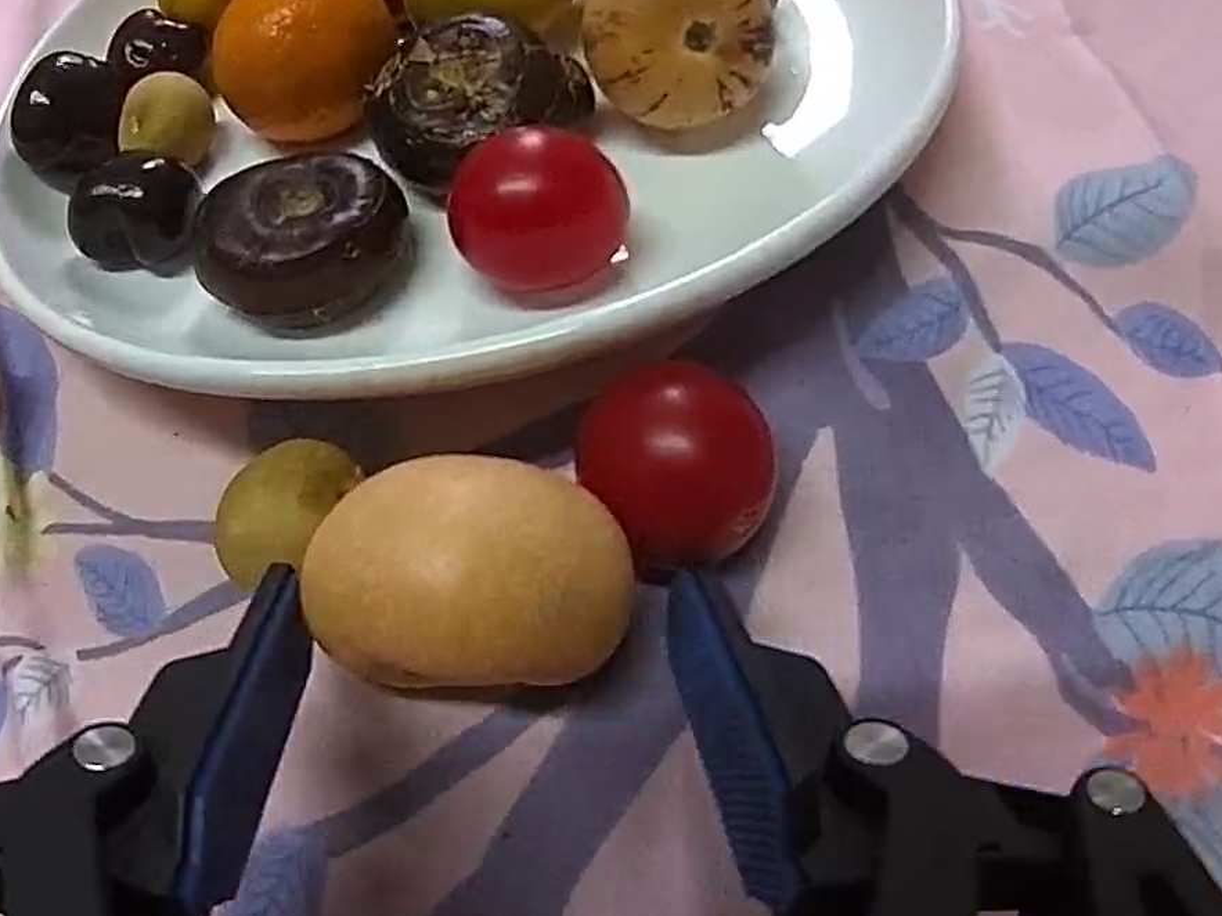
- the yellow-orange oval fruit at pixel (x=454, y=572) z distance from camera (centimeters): 10.0
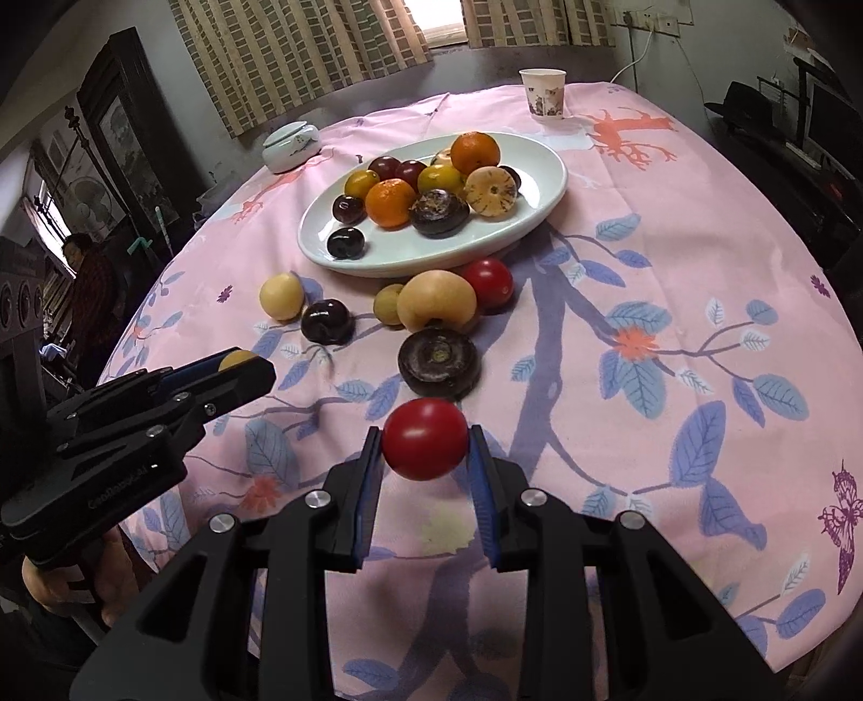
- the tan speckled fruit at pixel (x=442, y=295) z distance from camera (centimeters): 17.3
